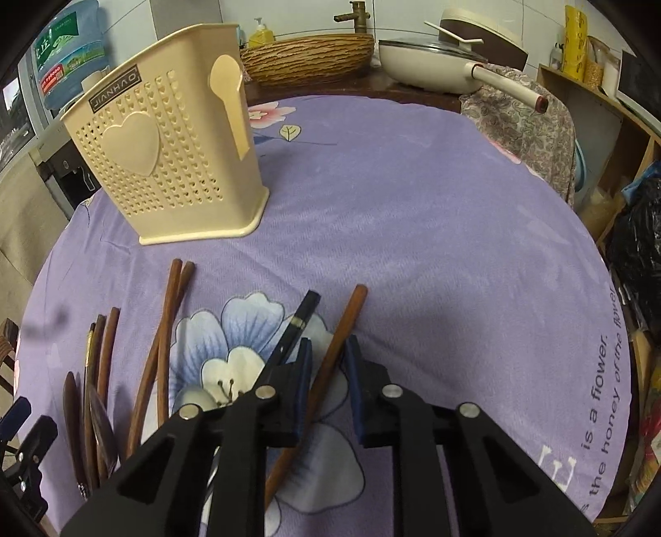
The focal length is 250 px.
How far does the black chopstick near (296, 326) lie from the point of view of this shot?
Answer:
13 cm
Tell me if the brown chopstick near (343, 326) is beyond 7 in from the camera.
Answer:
nope
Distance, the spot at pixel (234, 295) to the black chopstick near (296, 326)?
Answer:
5 cm
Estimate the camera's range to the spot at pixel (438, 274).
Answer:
14 cm
